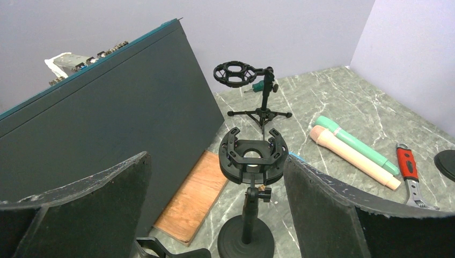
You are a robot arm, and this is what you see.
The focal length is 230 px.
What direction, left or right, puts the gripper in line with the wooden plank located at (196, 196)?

left

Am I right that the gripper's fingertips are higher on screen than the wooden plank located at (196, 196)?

yes

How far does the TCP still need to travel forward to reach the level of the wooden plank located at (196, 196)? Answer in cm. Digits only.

12.8

